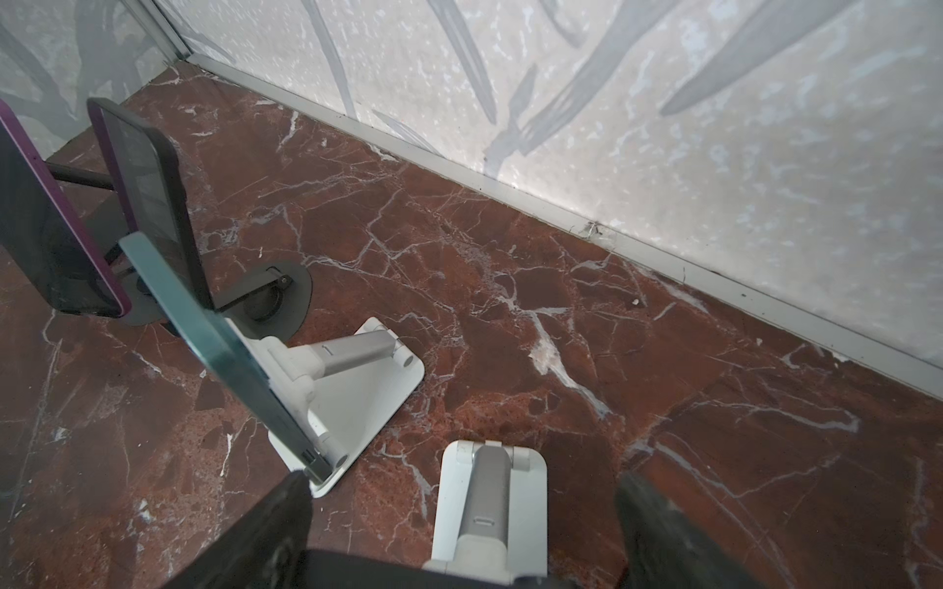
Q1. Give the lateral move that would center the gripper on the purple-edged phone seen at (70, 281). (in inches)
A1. left by 11.8

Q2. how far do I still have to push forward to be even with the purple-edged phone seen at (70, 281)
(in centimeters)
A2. 16.6

